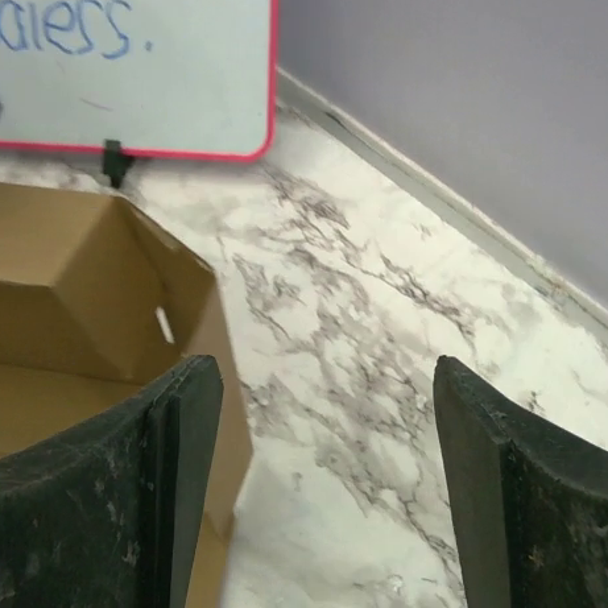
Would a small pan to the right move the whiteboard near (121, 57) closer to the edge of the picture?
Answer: yes
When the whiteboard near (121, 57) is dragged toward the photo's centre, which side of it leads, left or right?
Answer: right
